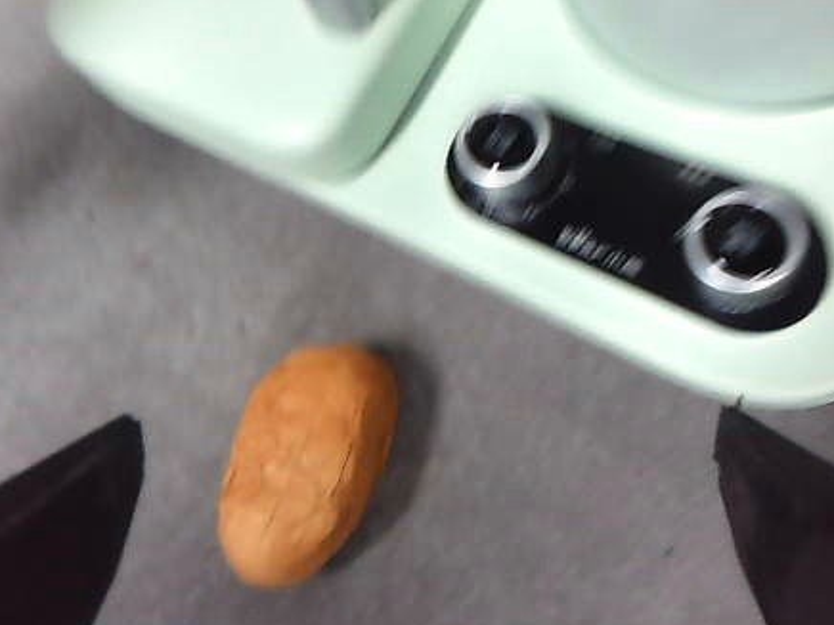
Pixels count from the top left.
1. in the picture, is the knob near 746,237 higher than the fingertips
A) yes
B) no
A
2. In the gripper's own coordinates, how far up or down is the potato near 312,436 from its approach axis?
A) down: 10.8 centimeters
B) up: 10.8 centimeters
A
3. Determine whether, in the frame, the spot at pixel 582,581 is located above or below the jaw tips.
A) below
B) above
A
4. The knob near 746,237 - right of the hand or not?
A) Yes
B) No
A
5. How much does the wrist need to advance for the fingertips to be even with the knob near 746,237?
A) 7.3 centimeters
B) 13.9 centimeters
B
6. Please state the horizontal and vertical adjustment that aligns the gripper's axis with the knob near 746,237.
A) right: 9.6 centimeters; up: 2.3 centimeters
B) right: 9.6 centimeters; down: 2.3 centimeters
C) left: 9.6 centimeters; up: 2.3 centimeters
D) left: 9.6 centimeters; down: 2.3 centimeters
B
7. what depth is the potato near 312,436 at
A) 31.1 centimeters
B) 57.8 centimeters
A
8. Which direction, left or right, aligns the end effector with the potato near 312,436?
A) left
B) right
A
